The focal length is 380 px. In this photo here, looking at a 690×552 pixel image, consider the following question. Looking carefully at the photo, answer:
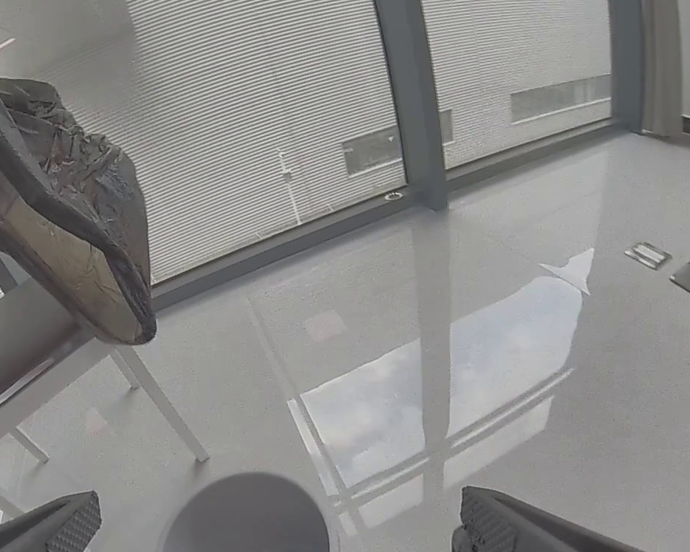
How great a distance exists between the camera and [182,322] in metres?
1.16

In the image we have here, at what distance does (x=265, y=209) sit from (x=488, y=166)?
37.66 inches

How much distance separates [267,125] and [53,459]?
1.20 meters

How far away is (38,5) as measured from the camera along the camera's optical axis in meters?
0.74

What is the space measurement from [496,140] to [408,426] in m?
1.40

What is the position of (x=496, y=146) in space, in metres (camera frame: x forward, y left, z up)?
(1.674, -0.694, 0.581)

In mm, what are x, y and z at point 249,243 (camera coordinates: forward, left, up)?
(1378, 348, 123)

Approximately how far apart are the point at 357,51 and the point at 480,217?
725 millimetres

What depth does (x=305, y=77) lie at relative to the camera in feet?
4.00

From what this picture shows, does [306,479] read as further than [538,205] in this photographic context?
No

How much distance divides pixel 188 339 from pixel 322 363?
1.458ft

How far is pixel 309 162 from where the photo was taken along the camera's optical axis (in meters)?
1.35

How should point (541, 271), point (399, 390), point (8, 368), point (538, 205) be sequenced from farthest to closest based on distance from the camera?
1. point (538, 205)
2. point (541, 271)
3. point (399, 390)
4. point (8, 368)

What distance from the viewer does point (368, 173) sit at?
147.8cm

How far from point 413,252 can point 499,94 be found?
2.926ft

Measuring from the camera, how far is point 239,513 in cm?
46.1

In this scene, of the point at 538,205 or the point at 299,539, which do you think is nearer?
the point at 299,539

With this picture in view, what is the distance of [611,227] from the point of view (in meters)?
1.19

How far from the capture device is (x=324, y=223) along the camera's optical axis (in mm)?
1404

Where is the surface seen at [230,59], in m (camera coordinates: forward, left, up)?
(1.087, 0.339, 0.690)

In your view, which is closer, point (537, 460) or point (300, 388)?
point (537, 460)

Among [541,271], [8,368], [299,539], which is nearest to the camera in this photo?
[8,368]

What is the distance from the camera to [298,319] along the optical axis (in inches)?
42.39
